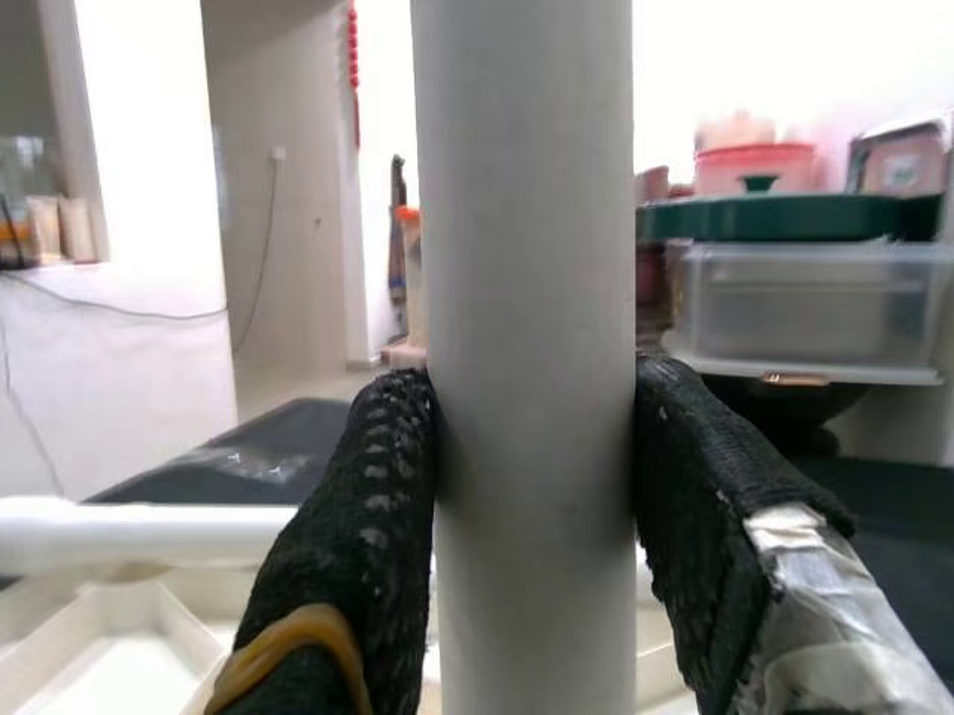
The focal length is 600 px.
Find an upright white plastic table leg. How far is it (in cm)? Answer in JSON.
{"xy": [522, 300], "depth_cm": 7.9}
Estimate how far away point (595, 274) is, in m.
0.081
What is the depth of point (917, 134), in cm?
63.9
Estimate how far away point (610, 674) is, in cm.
9.2
